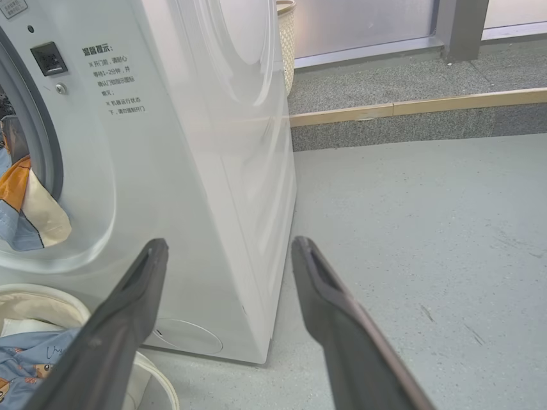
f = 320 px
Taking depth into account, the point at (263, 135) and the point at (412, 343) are 14.3 inches apart.
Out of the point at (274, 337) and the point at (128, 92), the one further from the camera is the point at (274, 337).
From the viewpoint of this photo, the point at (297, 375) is 18.1 inches away.
